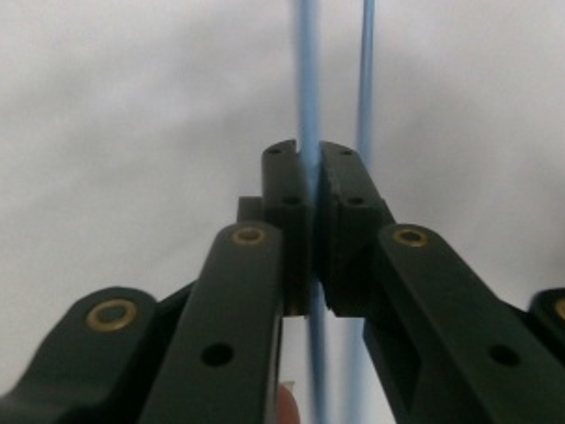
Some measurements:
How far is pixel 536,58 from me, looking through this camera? 250mm.
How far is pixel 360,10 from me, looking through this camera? 190mm.
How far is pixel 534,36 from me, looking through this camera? 257mm.
